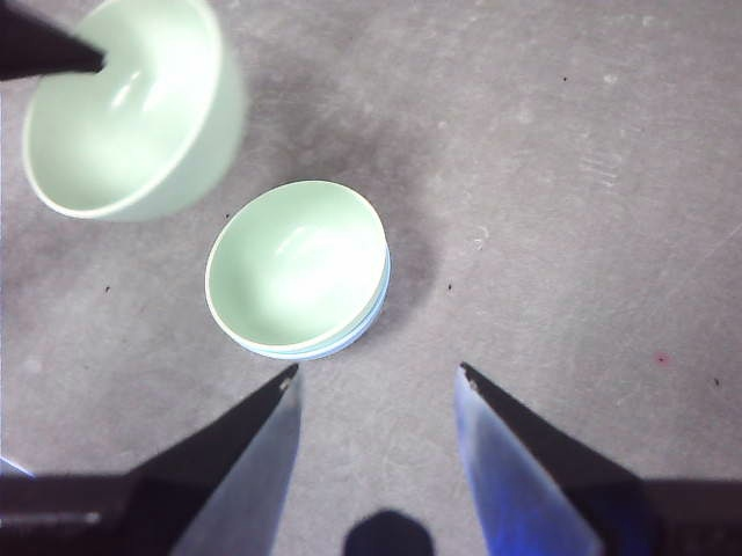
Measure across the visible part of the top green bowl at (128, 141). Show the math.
Real span ~ 13.9 cm
Opposite edges: (29, 110), (244, 110)
Apparent span = 244 - 29 = 215 px
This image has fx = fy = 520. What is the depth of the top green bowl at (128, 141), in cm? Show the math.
Depth = focal length * real span / apparent span = 520 * 13.9 / 215 = 33.6 cm
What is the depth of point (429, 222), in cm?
44.8
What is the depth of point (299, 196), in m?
0.416
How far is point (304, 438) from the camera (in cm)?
38.6
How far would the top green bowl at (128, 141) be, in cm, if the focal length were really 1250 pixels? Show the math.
Depth = focal length * real span / apparent span = 1250 * 13.9 / 215 = 80.8 cm
